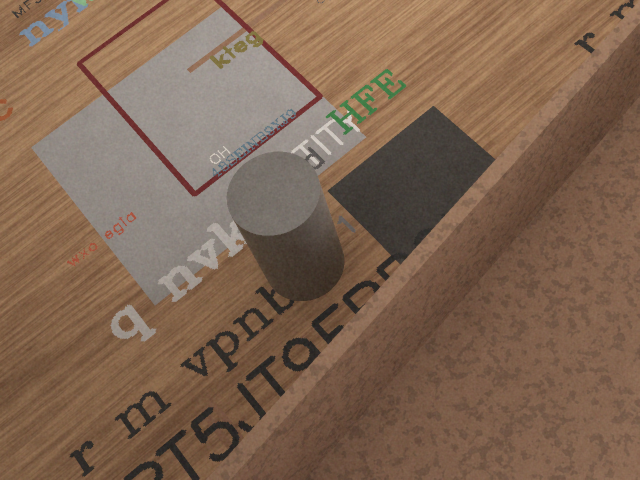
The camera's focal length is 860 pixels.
**Question:** If I drew a straight line from the point at column 561, row 191 to the cylinder near column 287, row 224, how long would it be? Tell me briefly.
**Answer:** I'd say 5 inches.

**Question:** Check: the point at column 178, row 465 nearer than 20 inches to camera? Answer yes or no.
**Answer:** yes

**Question:** From the camera's point of view, is the cylinder near column 287, row 224 more than 5.9 inches away? Answer yes or no.
**Answer:** yes

**Question:** What depth does the camera see the point at column 561, row 191 at? Tell me briefly.
**Answer:** Approximately 15 inches.

**Question:** Depth of the point at column 630, row 59 from the viewer? Tell me briefly.
**Answer:** Somewhere near 13 inches.

